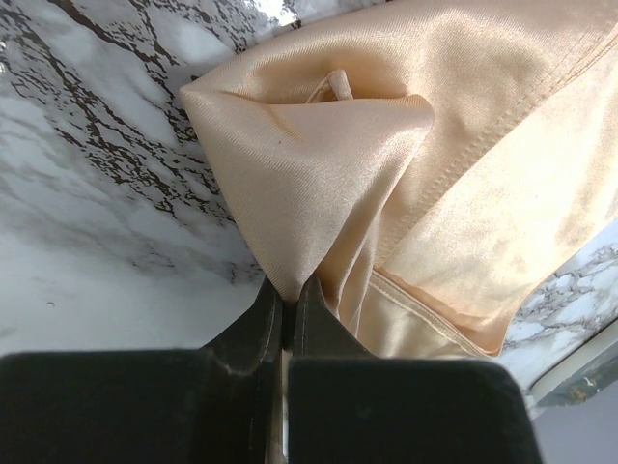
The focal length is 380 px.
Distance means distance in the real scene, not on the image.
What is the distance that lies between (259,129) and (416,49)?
0.054m

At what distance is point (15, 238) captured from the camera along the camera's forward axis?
0.105 m

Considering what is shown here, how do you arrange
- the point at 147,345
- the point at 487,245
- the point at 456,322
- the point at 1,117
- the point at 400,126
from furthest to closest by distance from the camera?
the point at 456,322, the point at 487,245, the point at 147,345, the point at 400,126, the point at 1,117

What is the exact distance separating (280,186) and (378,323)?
0.126 meters

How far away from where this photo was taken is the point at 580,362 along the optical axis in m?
0.452

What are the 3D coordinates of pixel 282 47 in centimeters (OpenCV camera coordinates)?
(-0.8, -4.9, 9.8)

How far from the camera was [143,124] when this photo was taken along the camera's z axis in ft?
0.325

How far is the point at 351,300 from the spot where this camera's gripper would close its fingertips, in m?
0.029

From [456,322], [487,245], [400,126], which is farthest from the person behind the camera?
[456,322]

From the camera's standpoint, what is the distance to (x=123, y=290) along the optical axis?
0.131 meters

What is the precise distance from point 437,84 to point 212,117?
7.7 centimetres

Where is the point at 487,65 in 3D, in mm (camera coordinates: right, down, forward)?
(60, -58, 127)

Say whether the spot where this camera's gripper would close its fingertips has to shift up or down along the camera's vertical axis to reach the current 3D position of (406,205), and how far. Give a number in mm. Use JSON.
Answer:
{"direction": "up", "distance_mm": 31}

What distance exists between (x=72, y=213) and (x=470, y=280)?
0.193 m

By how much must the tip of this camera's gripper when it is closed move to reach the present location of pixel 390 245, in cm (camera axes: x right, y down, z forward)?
(4.1, -1.5, 1.8)

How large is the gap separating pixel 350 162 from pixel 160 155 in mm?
54

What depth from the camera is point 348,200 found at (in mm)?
113

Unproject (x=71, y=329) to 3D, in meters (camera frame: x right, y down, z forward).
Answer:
(-0.085, 0.033, 0.133)

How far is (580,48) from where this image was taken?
13.8cm

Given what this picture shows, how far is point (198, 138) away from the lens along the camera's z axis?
0.103 m

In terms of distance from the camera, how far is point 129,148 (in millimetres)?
102

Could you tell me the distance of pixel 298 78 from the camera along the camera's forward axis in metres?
0.107

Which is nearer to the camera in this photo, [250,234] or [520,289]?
[250,234]

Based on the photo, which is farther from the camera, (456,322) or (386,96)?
(456,322)

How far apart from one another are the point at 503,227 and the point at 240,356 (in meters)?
0.167

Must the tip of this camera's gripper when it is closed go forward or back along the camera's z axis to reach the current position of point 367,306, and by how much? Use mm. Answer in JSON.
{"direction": "forward", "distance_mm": 42}
